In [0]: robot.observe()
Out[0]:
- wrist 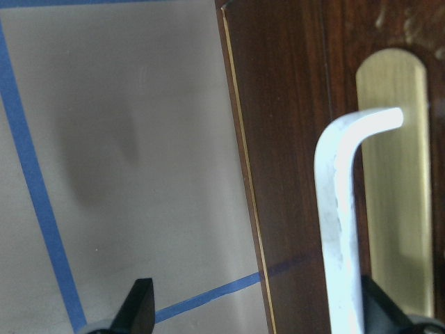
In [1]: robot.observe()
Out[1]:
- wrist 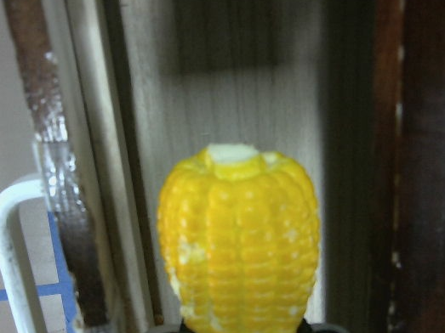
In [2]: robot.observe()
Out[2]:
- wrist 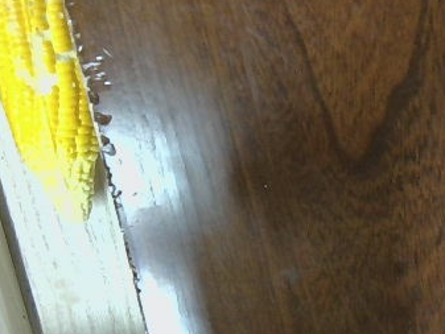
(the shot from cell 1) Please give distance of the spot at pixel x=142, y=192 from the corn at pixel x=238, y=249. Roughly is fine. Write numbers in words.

eight centimetres

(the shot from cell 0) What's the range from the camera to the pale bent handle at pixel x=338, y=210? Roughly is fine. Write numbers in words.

eleven centimetres

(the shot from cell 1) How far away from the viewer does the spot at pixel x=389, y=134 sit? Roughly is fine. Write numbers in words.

eleven centimetres

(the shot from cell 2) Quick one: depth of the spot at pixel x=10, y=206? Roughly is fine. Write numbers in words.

thirty-five centimetres

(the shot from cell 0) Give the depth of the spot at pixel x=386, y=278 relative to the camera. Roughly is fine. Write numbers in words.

fourteen centimetres

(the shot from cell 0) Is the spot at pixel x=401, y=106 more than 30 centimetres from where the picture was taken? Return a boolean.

false

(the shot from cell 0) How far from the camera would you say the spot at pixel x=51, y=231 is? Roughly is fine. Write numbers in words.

twenty-two centimetres

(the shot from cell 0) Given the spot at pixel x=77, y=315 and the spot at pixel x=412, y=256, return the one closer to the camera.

the spot at pixel x=412, y=256

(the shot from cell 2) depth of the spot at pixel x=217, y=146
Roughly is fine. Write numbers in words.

twenty-four centimetres

